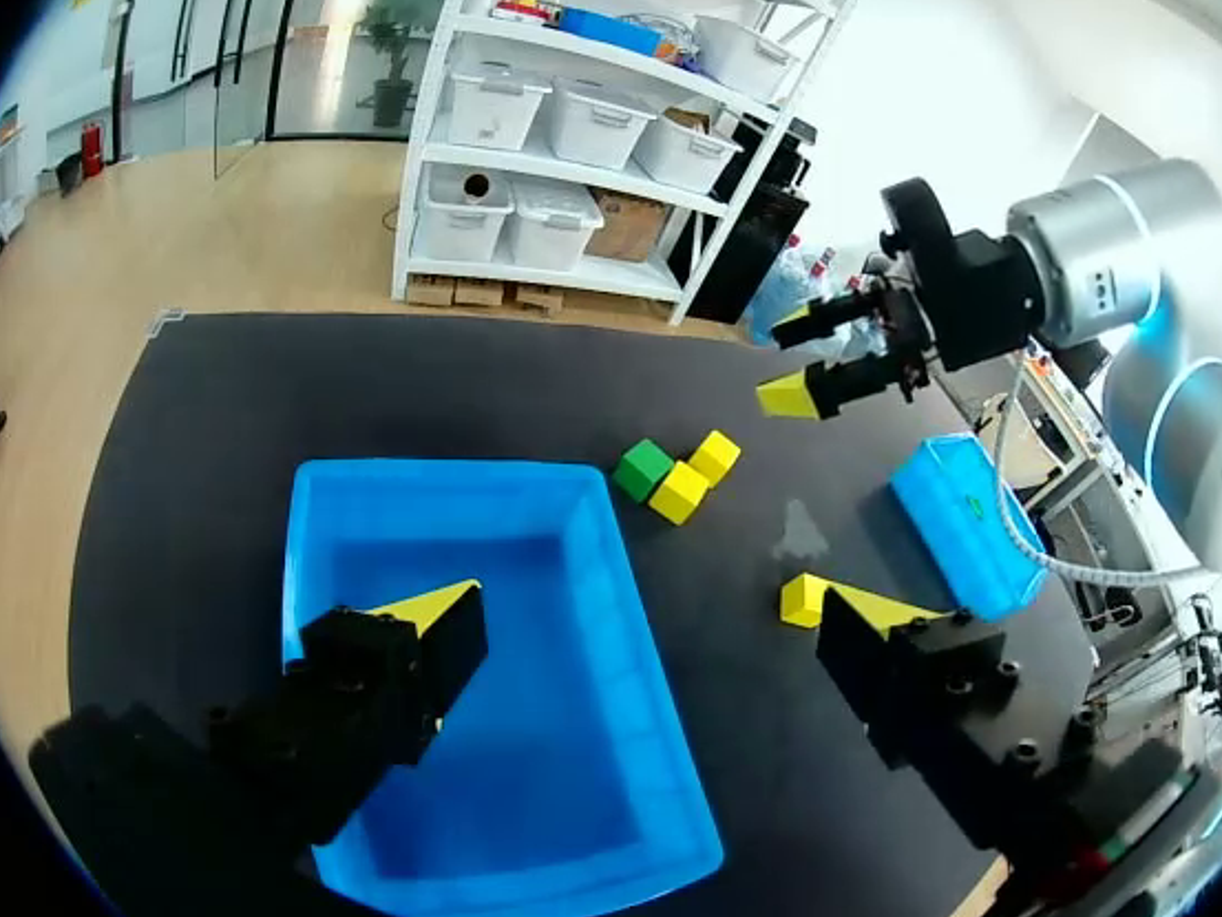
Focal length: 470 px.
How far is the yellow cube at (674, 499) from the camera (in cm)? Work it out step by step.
Physical span ≈ 4.1 cm
Opposite edges: (662, 515), (696, 472)
Apparent span = √((696 − 662)² + (515 − 472)²) = 55 px
Distance from the camera = focal length × physical span / apparent span = 470 × 4.1 / 55 = 35.0 cm
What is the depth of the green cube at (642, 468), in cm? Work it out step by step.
Physical span ≈ 4.1 cm
Opposite edges: (623, 488), (662, 449)
Apparent span = √((662 − 623)² + (488 − 449)²) = 55 px
Distance from the camera = focal length × physical span / apparent span = 470 × 4.1 / 55 = 35.0 cm
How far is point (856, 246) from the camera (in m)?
2.571
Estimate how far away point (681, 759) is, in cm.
17.6
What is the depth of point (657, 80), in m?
1.463
